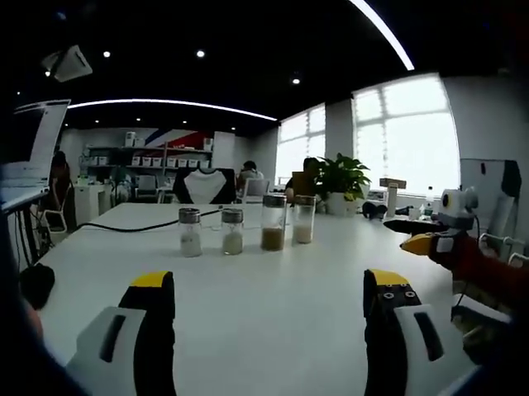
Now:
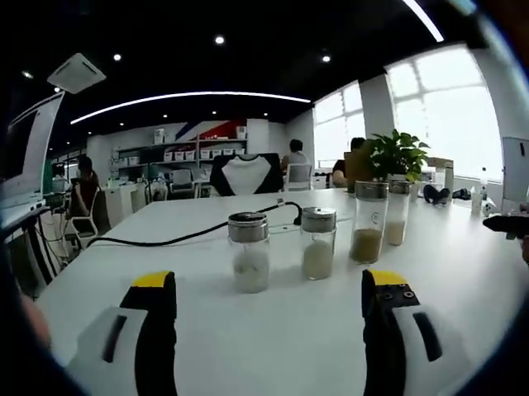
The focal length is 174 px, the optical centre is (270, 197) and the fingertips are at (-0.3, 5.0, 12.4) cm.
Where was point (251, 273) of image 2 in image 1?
[189, 243]
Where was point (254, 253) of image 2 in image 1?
[192, 230]
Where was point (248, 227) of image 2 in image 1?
[191, 215]
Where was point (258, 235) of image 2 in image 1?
[195, 219]
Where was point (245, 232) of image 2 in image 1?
[188, 217]
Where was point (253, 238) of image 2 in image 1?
[192, 221]
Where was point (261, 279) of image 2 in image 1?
[196, 248]
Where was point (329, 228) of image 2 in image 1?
[237, 221]
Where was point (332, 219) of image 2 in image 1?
[240, 214]
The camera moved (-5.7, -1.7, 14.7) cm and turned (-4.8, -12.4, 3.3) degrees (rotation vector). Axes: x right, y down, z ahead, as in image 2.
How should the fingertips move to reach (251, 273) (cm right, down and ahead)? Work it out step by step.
Same point in image 1: (189, 243)
Lens distortion: small
Without the rotation = (189, 243) rotated by (4.8, 12.4, -3.3) degrees = (234, 228)
Shift in y = 228 - 273 = -45 px
Pixels from centre = 228 - 197 = 31 px
Depth = (focal length * move down - pixels from centre * move ahead) / shift = (174 * (-1.7) - 31 * 14.7) / (-45) = (-295.8 - 455.7) / (-45) = -751.5 / (-45) = 16.7 cm
Right of the camera ≈ -1.9 cm
Down from the camera ≈ 7.8 cm
Offset = (right, down, depth) - fingertips = (-1.9, 7.8, 16.7) - (-0.3, 5.0, 12.4) = (-1.6, 2.8, 4.3) cm
Would closing now pinch that exact spot? no
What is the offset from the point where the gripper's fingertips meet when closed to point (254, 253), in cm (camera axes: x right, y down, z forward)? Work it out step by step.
Same point in image 1: (192, 230)
Lens distortion: too large to triangulate
Estimated depth ≈ 17.4 cm
Right of the camera ≈ -1.6 cm
Down from the camera ≈ 5.8 cm
Offset = (right, down, depth) - fingertips = (-1.6, 5.8, 17.4) - (-0.3, 5.0, 12.4) = (-1.3, 0.8, 5.0) cm
Would closing now pinch that exact spot? no
